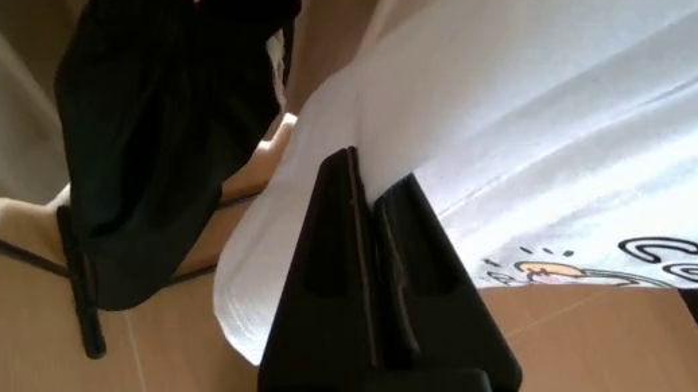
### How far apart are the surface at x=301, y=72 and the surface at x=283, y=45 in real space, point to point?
Approximately 70.5 cm

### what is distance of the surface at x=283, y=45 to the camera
Approximately 38.0 cm

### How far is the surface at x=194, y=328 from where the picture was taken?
Approximately 113.6 cm

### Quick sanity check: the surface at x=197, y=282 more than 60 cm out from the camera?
Yep

